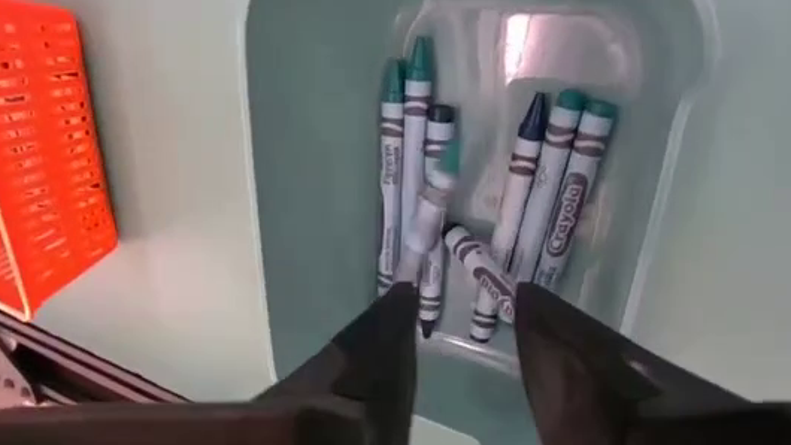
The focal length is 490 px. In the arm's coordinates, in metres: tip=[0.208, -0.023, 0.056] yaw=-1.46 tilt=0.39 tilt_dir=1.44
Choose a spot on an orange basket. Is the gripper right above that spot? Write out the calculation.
Orange basket: pixel (26, 223)
Going straight down, the gripper lands at: (513, 240)
Error right in the image ≈ -0.212 m
Error up in the image ≈ -0.008 m (as if seen from straight overhead; perspective puts the point's pixel above the landing spot)
Image right, in the arm's axes = (cos(yaw), sin(yaw)) = (cos(-1.46), sin(-1.46)) = (0.111, -0.994)
Image up, in the arm's axes = (-sin(yaw), cos(yaw)) = (0.994, 0.111)
Move = error right × image right + error up × image up = -0.212 × (0.111, -0.994) + (-0.008) × (0.994, 0.111) = (-0.031, 0.210) m
Goal = tip + move = (0.208, -0.023) + (-0.031, 0.210) = (0.177, 0.187) m
Distance to move = √((-0.031)² + 0.210²) = 0.212 m
Lined up (within 0.02 m)? 0.212 ≥ 0.02, so no
